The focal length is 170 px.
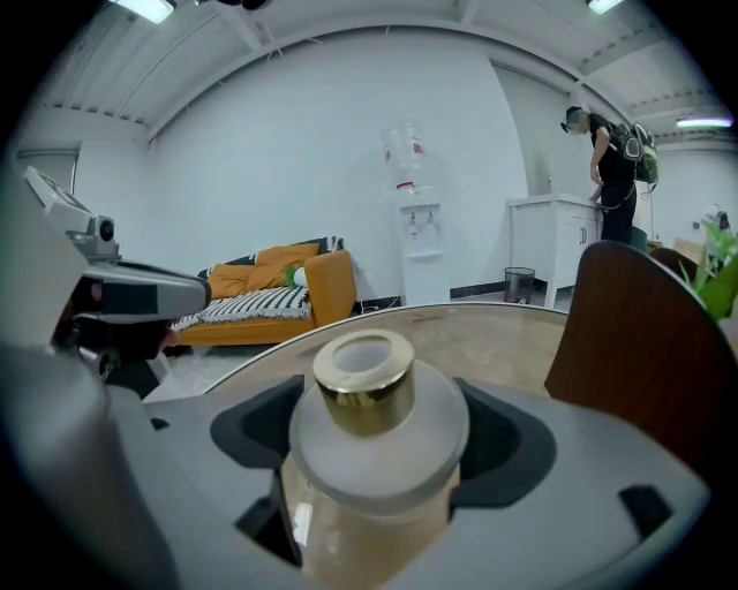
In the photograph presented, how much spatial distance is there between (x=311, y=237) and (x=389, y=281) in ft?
2.476

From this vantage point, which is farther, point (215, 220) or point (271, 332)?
point (215, 220)

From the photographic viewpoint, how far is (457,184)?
1.190 meters

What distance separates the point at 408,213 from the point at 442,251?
32.5 centimetres

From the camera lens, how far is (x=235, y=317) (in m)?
0.822

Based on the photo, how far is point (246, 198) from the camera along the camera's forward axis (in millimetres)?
1270

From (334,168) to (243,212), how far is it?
3.040 ft

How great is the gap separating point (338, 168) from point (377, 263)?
0.836 m

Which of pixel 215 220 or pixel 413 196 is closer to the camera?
pixel 413 196

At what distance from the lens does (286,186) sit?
1.240 meters

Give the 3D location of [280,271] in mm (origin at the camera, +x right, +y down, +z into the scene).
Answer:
(-637, -168, 1150)

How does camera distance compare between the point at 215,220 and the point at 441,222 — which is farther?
the point at 215,220

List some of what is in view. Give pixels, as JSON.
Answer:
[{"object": "bottle", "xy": [369, 425]}]

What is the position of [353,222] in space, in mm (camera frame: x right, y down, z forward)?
(-138, -579, 1332)

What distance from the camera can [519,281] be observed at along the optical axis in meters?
1.120

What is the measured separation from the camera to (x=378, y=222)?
1326mm

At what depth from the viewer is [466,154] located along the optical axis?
1098 mm

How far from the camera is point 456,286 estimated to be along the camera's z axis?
58.25 inches
